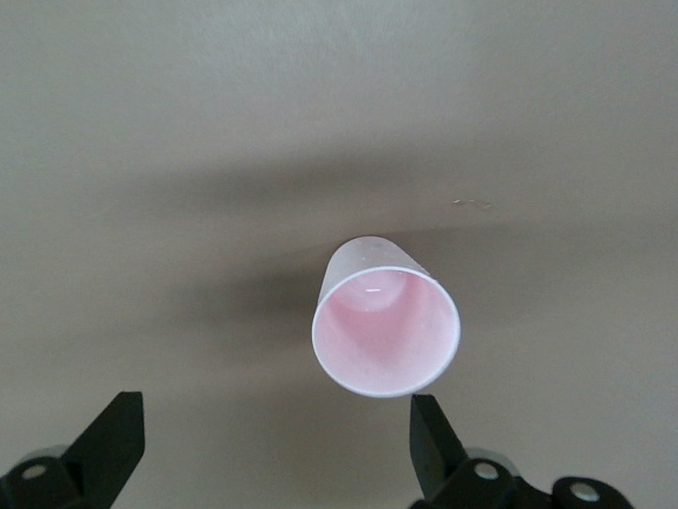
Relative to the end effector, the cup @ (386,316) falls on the right.
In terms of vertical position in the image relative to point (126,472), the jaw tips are further up.
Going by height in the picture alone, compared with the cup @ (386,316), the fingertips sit lower.
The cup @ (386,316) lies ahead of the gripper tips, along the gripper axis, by 14 centimetres.
